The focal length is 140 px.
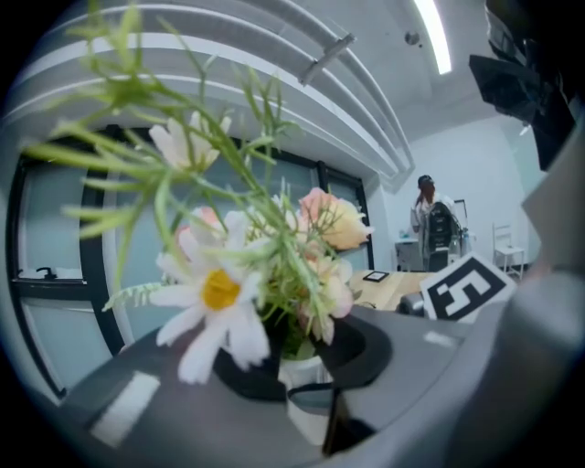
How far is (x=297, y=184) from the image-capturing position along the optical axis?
4.020 feet

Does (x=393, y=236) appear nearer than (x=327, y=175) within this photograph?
No

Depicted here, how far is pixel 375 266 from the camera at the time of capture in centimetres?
184.3

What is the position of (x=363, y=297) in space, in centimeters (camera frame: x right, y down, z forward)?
(32.8, 31.7, 57.9)

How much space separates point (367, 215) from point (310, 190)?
110.9 centimetres

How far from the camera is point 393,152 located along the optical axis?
1505mm

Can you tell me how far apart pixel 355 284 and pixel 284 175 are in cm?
100.3

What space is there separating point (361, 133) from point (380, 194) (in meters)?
0.864

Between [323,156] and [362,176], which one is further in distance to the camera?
[362,176]

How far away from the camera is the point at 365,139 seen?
4.263 feet

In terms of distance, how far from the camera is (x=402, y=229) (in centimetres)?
232.3

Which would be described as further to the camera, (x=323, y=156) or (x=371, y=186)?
(x=371, y=186)

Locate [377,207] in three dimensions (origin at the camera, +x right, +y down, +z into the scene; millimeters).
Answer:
(1184, -338, 1767)

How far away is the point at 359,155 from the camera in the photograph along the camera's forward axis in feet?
4.533

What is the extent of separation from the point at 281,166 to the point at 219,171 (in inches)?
20.54

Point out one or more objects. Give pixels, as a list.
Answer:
- vase (301, 373)
- flowers (225, 293)

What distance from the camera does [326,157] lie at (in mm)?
1258

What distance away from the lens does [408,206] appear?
223.6 centimetres
